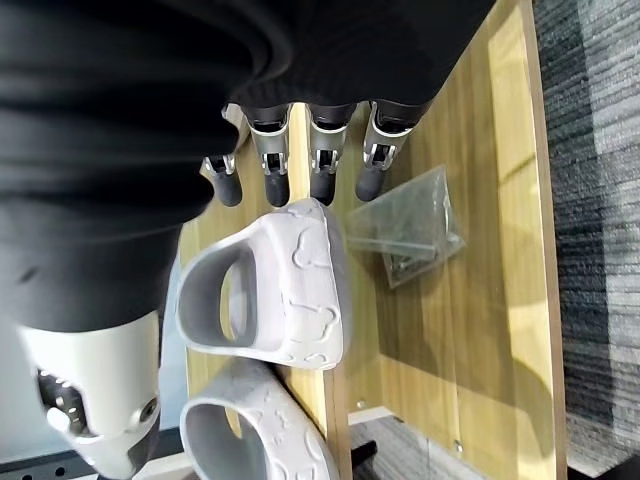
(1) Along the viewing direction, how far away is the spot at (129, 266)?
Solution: 2.4 inches
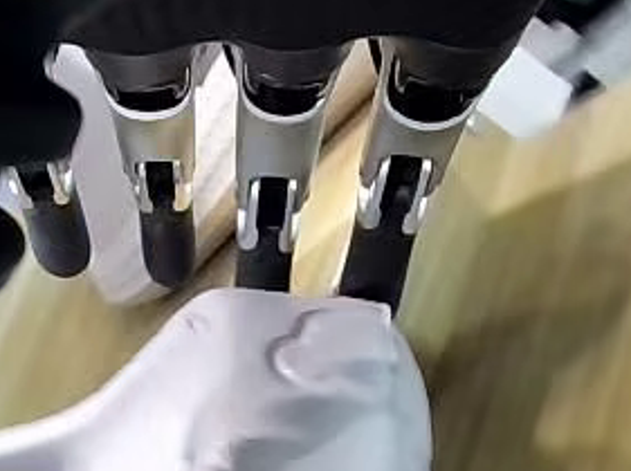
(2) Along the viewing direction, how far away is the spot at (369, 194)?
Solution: 6.0 inches
